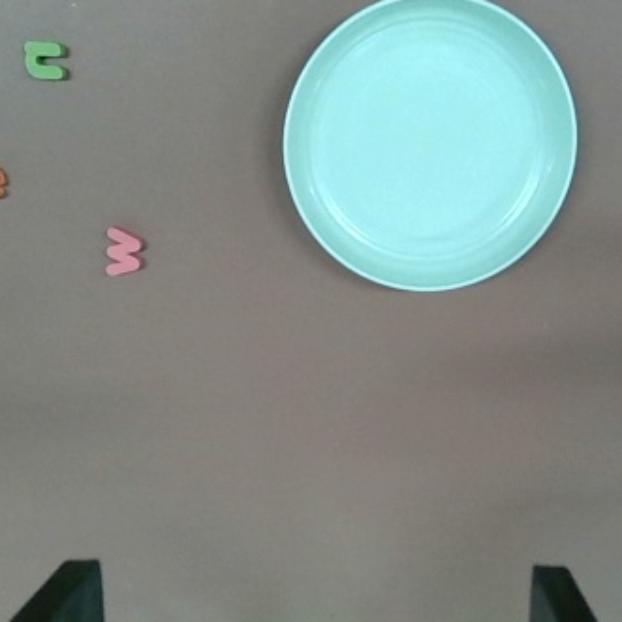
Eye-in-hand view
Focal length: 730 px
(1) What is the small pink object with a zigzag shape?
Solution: A pink toy letter
(2) In the real world, how wide is the green plate at 429,141? A rough figure will do.
Solution: 20 cm
(3) Compute the depth of the green plate at 429,141 in camera coordinates. A rough figure will do.
Solution: 51 cm
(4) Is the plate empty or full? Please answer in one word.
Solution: Empty
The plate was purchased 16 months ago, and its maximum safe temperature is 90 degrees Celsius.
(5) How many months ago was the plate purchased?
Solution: The plate was purchased 16 months ago.
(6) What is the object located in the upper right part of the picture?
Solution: It is a round turquoise plate.
